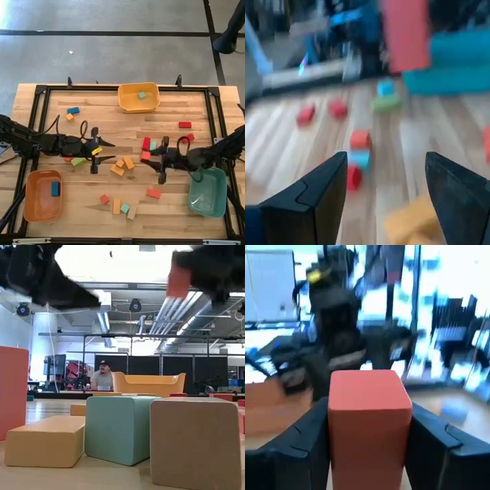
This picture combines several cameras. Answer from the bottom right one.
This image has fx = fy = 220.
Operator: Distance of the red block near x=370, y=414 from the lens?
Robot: It's roughly 3.0 in from the lens.
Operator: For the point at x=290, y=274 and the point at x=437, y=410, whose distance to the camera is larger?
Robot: I think the point at x=290, y=274.
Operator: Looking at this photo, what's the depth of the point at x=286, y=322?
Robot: That's 109.7 in.
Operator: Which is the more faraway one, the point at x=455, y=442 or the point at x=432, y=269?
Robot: The point at x=432, y=269 is the more distant one.
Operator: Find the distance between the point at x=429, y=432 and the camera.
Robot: It's 2.8 in away.
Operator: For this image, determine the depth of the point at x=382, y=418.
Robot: 3.1 in from the camera.
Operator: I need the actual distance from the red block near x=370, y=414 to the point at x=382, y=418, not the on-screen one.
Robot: It comes to 0.2 in.
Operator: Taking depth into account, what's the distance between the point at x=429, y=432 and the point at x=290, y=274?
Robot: About 118.8 in, straight-line.
